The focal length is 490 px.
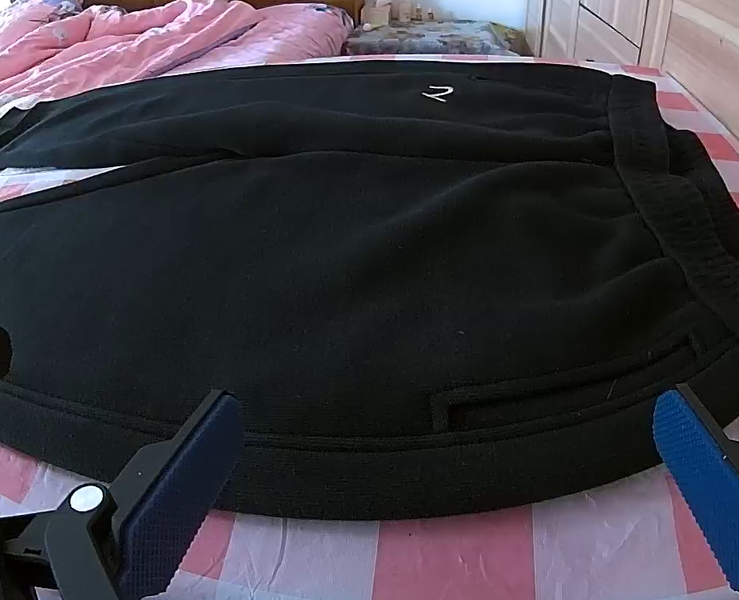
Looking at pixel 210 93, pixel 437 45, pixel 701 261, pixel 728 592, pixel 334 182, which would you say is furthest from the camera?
pixel 437 45

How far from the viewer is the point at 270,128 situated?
349 millimetres

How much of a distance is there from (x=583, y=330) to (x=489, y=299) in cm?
4.5

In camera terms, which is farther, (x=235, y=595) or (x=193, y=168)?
(x=193, y=168)

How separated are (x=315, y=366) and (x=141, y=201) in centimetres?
21.0

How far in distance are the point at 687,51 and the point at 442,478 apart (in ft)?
1.81

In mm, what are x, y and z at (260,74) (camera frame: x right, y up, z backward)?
(-124, 236, -484)

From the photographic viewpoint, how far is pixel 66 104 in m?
0.55

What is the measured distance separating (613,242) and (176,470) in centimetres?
23.1

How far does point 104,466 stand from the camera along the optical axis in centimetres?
18.7

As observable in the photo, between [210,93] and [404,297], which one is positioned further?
[210,93]

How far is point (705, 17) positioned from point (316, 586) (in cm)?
58.9

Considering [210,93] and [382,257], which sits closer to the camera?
[382,257]

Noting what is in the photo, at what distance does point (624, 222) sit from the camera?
243 mm

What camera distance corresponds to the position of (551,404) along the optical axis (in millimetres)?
181

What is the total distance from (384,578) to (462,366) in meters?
0.09

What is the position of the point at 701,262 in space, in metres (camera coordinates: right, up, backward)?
(0.167, 0.017, -0.210)

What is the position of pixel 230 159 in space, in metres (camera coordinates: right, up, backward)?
(-0.107, 0.102, -0.351)

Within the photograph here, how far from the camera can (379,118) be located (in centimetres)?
34.3

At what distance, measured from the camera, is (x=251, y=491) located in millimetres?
175

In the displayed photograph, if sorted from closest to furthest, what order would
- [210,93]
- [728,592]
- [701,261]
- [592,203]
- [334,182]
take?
[728,592], [701,261], [592,203], [334,182], [210,93]

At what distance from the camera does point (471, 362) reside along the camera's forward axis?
0.20 metres

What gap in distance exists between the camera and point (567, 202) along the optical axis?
0.858ft
